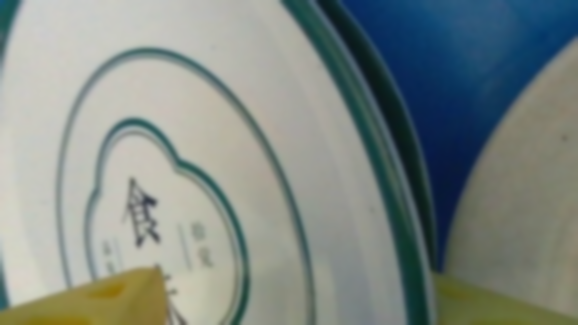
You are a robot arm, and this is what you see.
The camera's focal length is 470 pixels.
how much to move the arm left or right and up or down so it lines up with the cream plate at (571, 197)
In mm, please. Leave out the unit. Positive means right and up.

+60, +17

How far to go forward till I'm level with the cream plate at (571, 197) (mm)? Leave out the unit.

9

